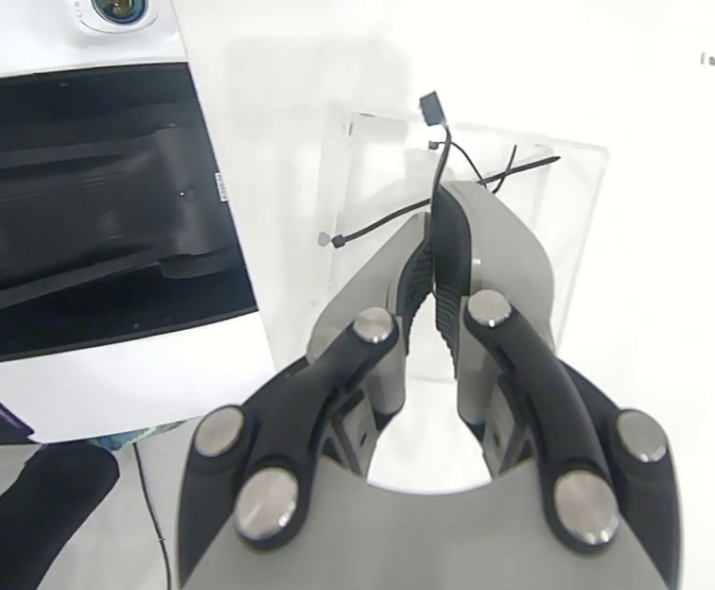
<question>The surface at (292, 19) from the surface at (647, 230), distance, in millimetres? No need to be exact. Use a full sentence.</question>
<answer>The vector from the surface at (292, 19) to the surface at (647, 230) has a length of 175 millimeters.</answer>
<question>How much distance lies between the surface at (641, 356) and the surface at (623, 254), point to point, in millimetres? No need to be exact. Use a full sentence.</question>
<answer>The direct distance between the surface at (641, 356) and the surface at (623, 254) works out to 54 millimeters.</answer>
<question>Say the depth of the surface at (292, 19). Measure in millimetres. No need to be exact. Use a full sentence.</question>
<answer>The depth of the surface at (292, 19) is 150 millimeters.</answer>
